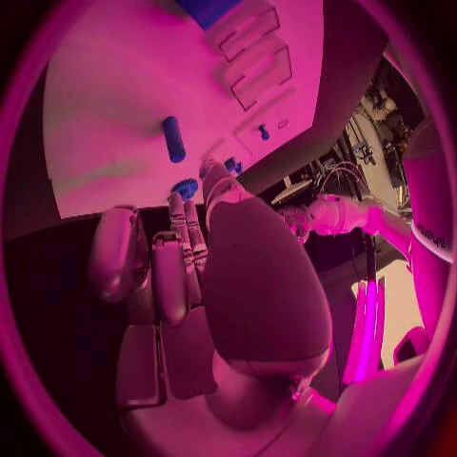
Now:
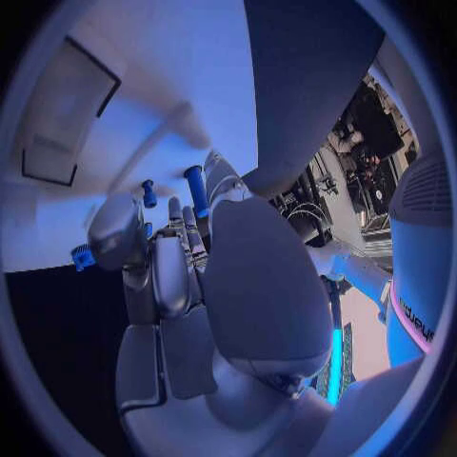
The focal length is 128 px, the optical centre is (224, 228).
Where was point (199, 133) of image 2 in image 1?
[292, 102]
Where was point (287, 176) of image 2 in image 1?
[328, 138]
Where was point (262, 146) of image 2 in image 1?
[316, 112]
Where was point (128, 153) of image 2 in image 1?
[262, 106]
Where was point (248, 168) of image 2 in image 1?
[305, 128]
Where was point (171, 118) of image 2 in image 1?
[286, 93]
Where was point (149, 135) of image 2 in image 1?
[274, 99]
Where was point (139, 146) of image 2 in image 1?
[268, 103]
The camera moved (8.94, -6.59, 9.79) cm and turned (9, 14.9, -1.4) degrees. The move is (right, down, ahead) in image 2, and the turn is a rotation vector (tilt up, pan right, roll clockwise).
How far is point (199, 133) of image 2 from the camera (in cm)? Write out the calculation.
Same point in image 1: (292, 102)
Lens distortion: too large to triangulate
Depth ≈ 10.1 cm
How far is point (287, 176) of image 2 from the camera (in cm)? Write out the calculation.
Same point in image 1: (328, 138)
Lens distortion: too large to triangulate
Depth ≈ 35.8 cm
